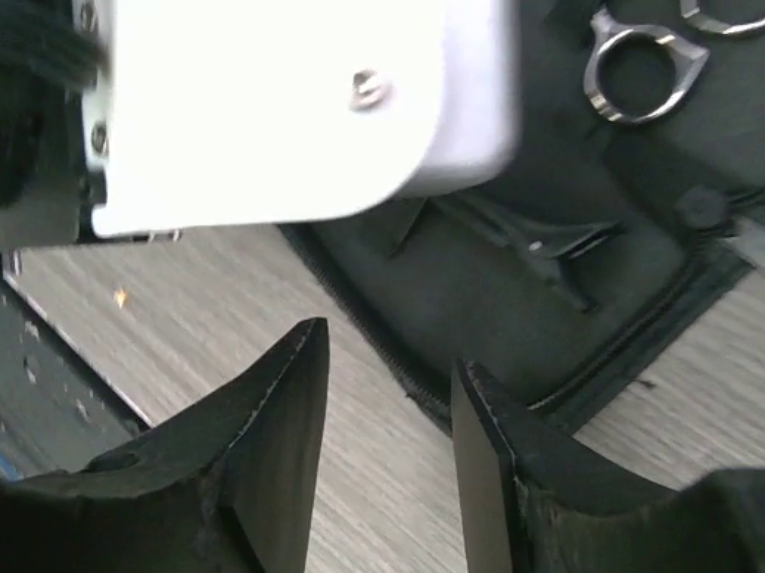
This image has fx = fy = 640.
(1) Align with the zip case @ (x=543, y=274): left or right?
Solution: Right.
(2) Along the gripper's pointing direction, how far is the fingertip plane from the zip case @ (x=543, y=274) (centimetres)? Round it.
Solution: ~4 centimetres.
